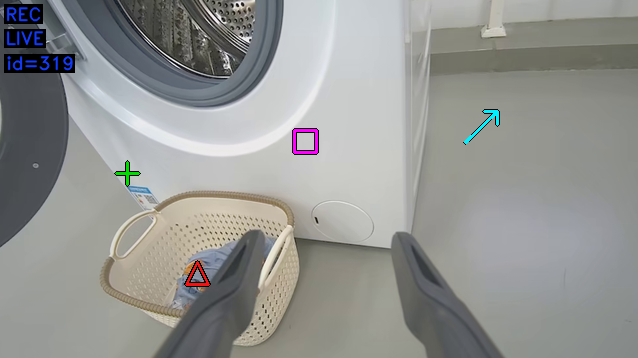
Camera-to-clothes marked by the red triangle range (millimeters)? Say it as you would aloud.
Four hundred seventy millimetres
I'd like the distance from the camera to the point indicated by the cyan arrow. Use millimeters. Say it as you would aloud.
Eight hundred twenty millimetres
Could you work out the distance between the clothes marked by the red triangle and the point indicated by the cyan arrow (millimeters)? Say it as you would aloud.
Seven hundred eighty-three millimetres
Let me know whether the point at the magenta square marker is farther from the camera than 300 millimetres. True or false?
True
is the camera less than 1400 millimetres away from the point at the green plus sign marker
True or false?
True
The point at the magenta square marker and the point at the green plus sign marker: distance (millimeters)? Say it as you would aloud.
Three hundred ninety-six millimetres
